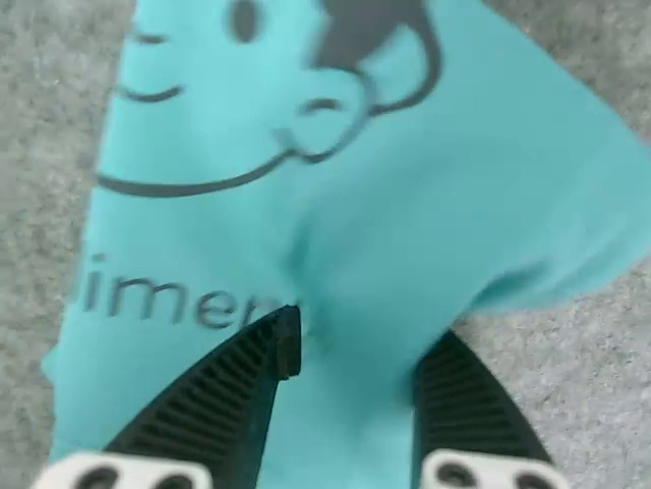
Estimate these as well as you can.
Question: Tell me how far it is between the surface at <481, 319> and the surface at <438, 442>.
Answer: 10.3 cm

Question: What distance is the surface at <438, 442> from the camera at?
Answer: 8.4 cm

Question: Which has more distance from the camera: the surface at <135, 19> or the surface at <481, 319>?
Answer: the surface at <481, 319>

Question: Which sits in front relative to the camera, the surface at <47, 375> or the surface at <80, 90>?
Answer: the surface at <80, 90>

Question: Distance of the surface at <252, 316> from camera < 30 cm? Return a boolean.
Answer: true

